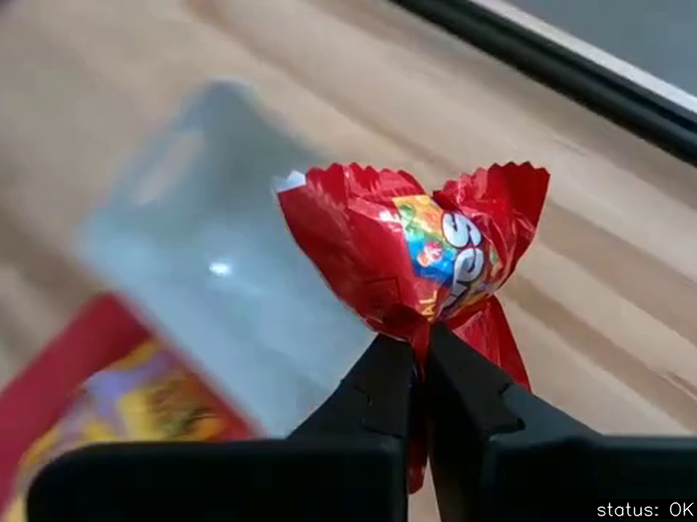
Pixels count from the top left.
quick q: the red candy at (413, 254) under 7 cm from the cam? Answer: no
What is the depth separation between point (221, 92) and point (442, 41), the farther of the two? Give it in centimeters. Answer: 6
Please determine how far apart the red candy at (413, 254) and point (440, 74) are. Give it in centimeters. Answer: 29
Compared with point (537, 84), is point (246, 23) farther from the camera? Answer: yes
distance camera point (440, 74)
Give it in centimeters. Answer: 35
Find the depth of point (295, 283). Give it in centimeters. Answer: 33
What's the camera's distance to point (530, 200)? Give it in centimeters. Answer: 11
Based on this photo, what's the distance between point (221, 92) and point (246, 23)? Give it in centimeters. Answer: 15
